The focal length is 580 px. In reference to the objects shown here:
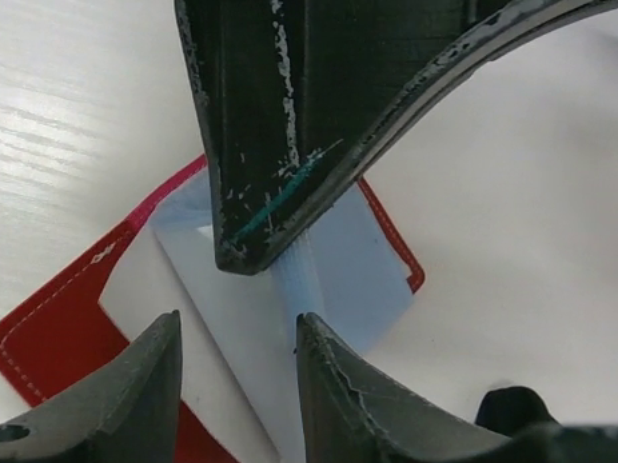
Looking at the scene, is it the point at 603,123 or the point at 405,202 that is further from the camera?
the point at 603,123

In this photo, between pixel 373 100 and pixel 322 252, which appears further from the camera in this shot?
pixel 322 252

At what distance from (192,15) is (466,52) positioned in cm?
5.9

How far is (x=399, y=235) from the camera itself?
0.27m

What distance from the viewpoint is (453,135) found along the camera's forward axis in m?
0.29

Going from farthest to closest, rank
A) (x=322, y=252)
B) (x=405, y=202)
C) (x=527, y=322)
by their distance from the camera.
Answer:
1. (x=527, y=322)
2. (x=405, y=202)
3. (x=322, y=252)

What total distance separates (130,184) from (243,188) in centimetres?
8.7

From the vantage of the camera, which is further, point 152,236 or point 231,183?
point 152,236

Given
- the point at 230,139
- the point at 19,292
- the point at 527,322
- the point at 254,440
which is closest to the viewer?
the point at 230,139

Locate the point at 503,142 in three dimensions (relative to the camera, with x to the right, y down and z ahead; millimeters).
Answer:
(96, -44, 303)

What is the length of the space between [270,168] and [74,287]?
99mm

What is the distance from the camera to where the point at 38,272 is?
19.4cm

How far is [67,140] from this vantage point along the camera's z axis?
0.21 m

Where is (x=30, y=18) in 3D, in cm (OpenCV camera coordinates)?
(-10.5, -8.0, 20.9)

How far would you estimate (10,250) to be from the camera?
0.629ft

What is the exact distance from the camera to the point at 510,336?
0.28 metres

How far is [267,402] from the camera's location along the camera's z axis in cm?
20.9

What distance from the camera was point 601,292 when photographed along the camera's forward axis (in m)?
0.32

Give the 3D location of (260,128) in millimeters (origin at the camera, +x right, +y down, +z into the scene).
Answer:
(-12, -24, 137)

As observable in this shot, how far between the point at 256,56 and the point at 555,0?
60 mm

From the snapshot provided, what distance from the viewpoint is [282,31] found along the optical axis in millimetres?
128

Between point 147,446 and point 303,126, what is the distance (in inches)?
3.05
